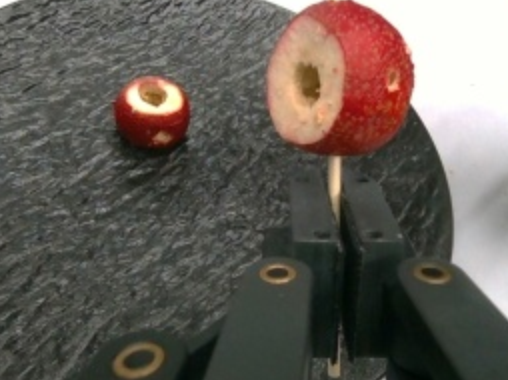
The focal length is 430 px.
(1) Jaw opening for the smaller cored fruit? Tell me briefly.
Solution: The smaller cored fruit: about 27mm.
(2) What depth would a depth sensor at the camera report for the black plate? Tell me briefly.
Solution: It's roughly 132mm from the lens.
